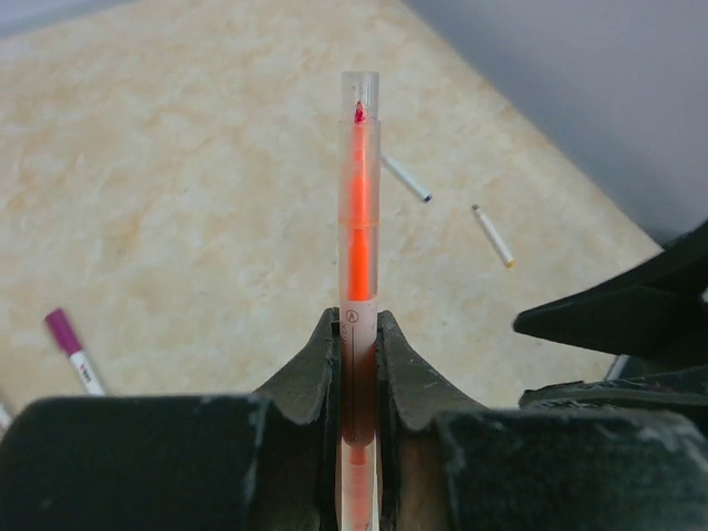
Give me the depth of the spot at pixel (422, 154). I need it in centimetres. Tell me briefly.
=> The spot at pixel (422, 154) lies at roughly 54.9 cm from the camera.
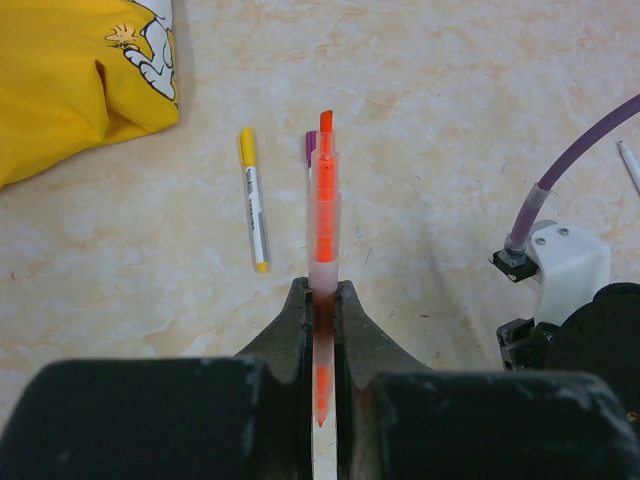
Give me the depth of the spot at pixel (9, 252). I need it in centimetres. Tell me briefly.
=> The spot at pixel (9, 252) lies at roughly 31.4 cm from the camera.
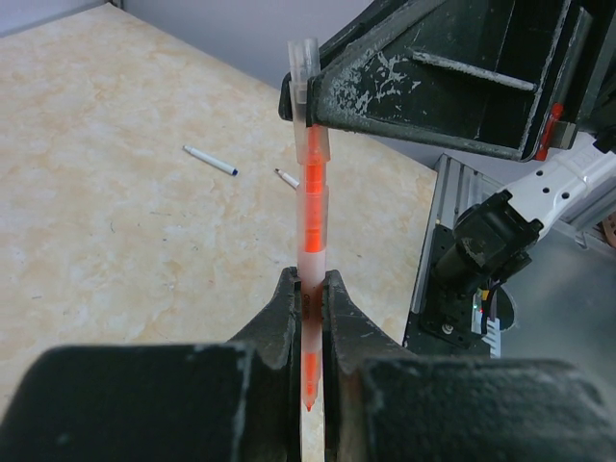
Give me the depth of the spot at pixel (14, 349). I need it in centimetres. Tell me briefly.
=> The spot at pixel (14, 349) lies at roughly 32.1 cm from the camera.
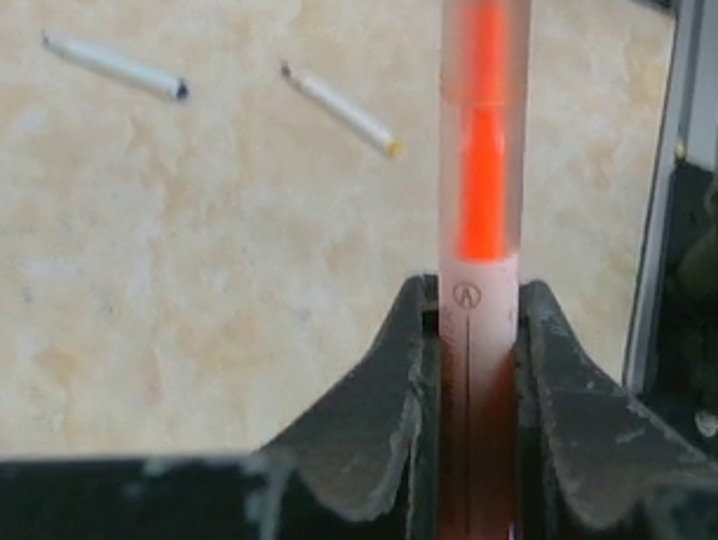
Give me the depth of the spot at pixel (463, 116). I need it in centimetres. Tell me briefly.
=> The spot at pixel (463, 116) lies at roughly 9.9 cm from the camera.
